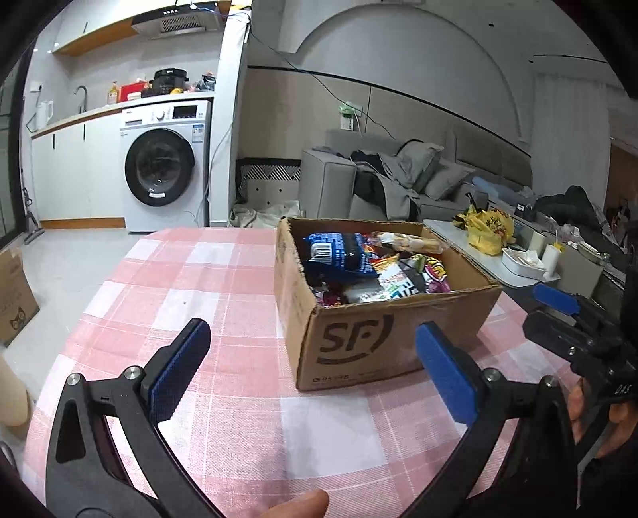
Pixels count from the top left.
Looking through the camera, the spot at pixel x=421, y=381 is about 26.9 cm away.
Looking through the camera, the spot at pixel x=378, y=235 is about 37.1 cm away.
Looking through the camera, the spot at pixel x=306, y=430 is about 20.4 cm away.
